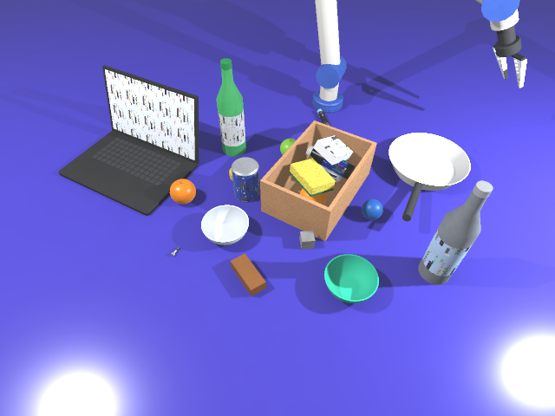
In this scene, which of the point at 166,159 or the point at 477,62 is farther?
the point at 477,62

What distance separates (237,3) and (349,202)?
147.0cm

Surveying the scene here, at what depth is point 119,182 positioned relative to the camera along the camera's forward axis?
44.23 inches

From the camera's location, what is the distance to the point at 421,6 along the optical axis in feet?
6.573

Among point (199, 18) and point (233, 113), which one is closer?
point (233, 113)

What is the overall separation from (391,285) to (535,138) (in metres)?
0.821

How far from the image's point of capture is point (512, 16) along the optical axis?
3.171ft

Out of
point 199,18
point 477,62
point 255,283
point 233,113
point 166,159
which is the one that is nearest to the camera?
point 255,283

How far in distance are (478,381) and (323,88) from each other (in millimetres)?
987

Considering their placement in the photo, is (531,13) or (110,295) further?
(531,13)

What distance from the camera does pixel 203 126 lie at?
1.322 meters

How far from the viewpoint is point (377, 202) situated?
102.2 centimetres

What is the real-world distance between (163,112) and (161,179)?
201mm

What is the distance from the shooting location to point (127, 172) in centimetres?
115.0

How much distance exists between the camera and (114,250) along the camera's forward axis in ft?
3.219

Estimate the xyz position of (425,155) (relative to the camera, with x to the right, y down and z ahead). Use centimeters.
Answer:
(47.3, -16.8, 122.5)

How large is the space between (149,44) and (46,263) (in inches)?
45.22

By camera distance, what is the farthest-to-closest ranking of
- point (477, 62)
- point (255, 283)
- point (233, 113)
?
point (477, 62)
point (233, 113)
point (255, 283)

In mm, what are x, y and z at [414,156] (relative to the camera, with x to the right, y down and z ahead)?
(436, -165, 1222)

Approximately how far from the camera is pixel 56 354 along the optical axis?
807 millimetres

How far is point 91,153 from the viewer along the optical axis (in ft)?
3.954

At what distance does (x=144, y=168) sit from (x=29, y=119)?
0.531 metres

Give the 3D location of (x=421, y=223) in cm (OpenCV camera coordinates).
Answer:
(39.5, 4.2, 104.7)
